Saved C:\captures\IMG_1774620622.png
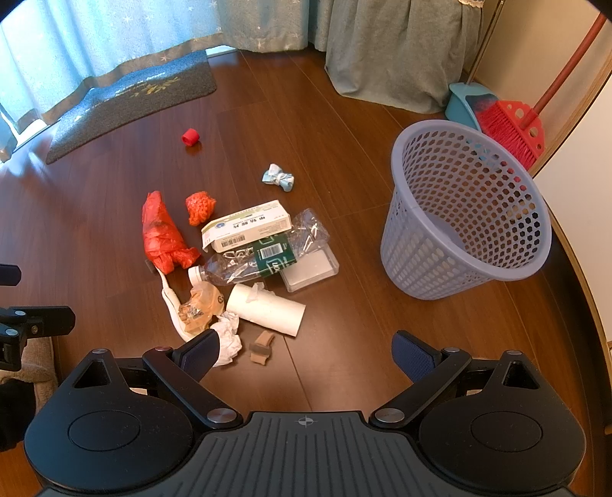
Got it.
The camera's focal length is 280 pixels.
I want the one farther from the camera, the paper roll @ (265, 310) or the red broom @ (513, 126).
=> the red broom
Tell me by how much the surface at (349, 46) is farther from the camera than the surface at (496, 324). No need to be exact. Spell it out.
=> eight centimetres
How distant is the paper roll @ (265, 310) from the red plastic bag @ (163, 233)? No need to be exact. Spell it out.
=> twenty centimetres
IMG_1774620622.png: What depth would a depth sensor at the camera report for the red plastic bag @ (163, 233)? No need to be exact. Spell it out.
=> forty-one centimetres
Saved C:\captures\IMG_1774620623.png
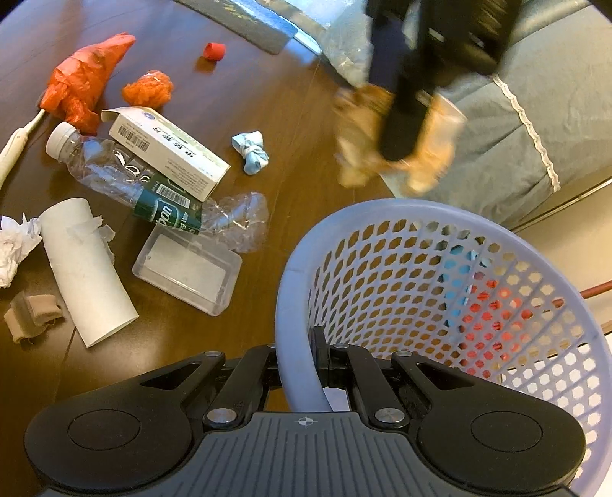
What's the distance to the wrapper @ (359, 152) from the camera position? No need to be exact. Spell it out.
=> fourteen centimetres
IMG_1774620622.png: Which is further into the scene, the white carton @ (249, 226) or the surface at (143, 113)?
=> the surface at (143, 113)
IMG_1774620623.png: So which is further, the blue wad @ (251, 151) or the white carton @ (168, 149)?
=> the blue wad
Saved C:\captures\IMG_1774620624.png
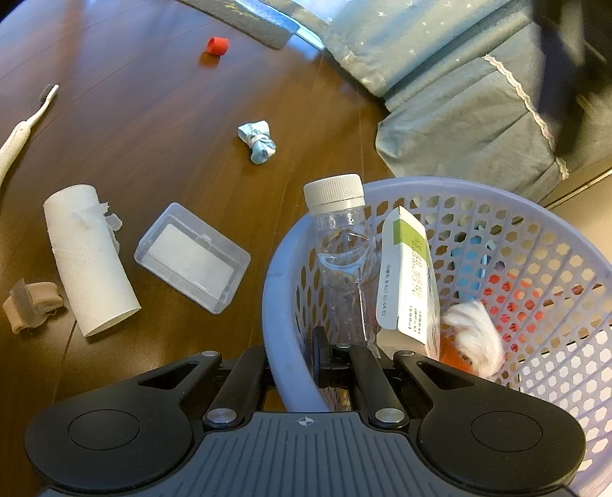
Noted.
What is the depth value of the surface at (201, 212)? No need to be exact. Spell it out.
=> twenty-four centimetres
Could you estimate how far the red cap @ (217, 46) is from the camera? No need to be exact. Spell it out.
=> thirty-five centimetres
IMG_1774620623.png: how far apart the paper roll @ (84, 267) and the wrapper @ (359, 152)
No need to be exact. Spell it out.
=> nineteen centimetres
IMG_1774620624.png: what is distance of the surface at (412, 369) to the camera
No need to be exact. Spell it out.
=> eight centimetres
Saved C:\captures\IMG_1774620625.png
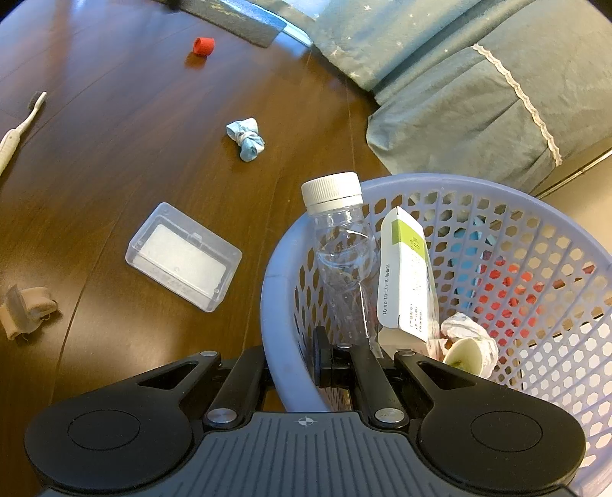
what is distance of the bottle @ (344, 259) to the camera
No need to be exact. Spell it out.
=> twelve centimetres
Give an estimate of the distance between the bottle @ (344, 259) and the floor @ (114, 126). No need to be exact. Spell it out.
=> twenty-eight centimetres
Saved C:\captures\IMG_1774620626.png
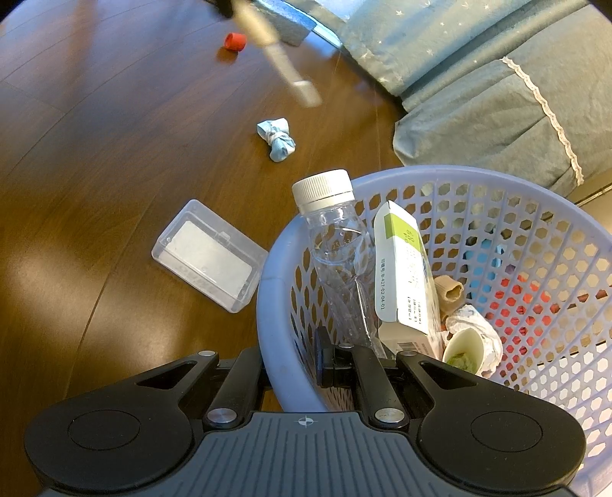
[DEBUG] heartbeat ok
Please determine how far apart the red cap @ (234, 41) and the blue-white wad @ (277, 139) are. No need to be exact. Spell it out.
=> twenty-six centimetres
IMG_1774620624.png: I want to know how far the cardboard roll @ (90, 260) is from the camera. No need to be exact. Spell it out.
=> fifteen centimetres
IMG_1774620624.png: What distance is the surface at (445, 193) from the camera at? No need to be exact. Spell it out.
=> seventeen centimetres
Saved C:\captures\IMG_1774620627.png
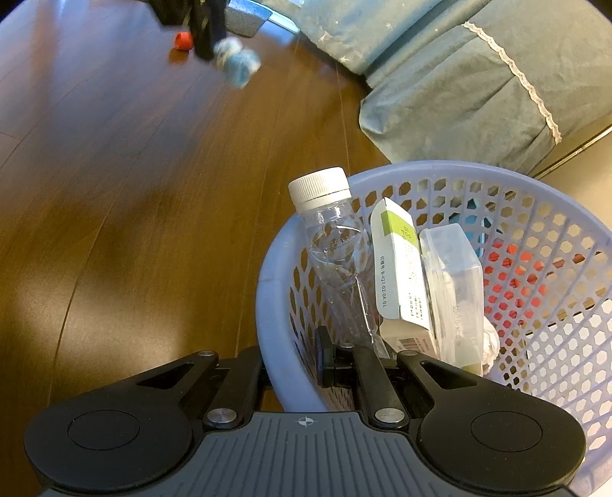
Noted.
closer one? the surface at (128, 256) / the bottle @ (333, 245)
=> the bottle @ (333, 245)
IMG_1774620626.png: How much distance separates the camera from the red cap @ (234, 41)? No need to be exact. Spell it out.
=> thirty-five centimetres
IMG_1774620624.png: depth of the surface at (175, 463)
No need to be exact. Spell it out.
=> four centimetres
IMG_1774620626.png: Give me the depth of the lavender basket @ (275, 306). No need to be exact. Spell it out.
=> ten centimetres
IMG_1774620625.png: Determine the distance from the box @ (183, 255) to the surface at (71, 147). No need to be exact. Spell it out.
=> sixteen centimetres
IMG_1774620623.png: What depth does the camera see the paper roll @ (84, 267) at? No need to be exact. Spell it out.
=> seventeen centimetres
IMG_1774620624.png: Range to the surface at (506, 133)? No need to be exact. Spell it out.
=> thirty-nine centimetres
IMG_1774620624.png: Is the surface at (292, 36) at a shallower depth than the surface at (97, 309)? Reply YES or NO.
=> NO
